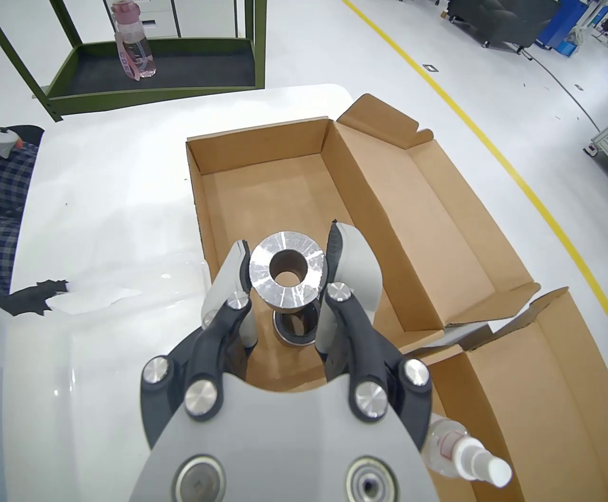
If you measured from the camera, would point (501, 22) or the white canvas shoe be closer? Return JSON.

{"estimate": null}

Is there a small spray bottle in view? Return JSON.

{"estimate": true}

